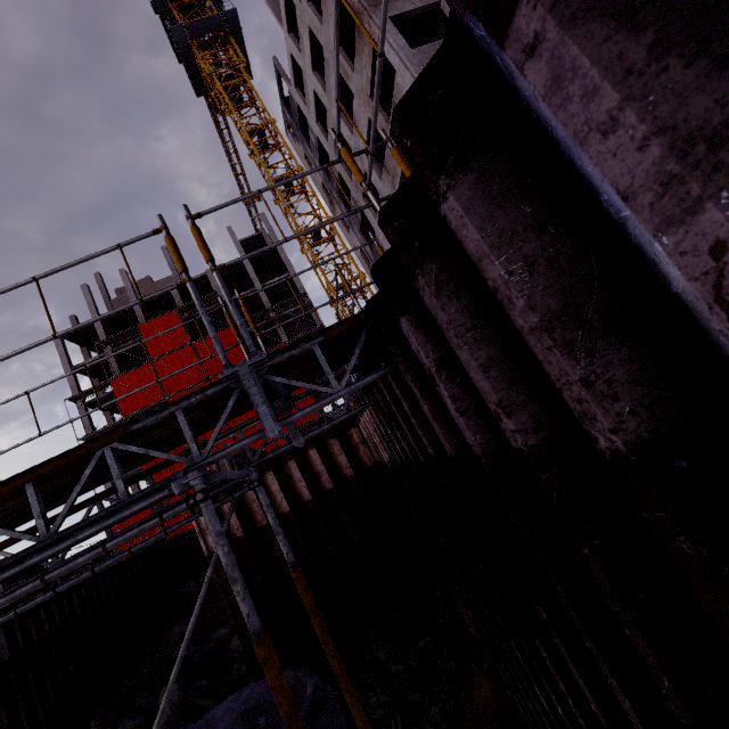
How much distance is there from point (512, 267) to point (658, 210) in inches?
17.4

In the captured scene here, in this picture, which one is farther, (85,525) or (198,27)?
(198,27)

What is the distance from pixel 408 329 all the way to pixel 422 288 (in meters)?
0.45

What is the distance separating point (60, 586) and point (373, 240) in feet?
15.7

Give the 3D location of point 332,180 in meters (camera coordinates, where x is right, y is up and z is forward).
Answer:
(-2.88, 16.34, 32.38)

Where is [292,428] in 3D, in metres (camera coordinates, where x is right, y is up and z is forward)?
(-0.76, -0.68, 3.85)

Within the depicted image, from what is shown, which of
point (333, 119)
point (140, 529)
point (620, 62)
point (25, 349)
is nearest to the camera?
point (620, 62)

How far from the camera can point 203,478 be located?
2.32 m

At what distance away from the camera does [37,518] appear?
2.25 metres

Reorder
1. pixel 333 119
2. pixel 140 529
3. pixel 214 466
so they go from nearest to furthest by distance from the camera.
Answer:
1. pixel 140 529
2. pixel 214 466
3. pixel 333 119

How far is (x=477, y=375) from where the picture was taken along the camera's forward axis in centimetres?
154

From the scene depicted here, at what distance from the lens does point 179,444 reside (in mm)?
3557

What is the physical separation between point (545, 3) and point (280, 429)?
2.28 meters

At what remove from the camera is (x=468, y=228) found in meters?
1.13

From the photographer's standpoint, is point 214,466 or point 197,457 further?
point 214,466

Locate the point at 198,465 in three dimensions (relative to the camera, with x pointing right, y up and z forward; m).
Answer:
(-1.08, -0.66, 2.37)

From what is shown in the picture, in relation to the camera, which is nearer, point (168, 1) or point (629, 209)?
point (629, 209)

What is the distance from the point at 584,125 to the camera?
0.67m

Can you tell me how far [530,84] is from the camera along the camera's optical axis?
0.73m

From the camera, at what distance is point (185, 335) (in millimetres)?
35031

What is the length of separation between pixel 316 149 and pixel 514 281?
37.0m

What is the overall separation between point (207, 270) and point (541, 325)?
42.9 metres

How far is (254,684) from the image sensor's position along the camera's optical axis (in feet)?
21.0
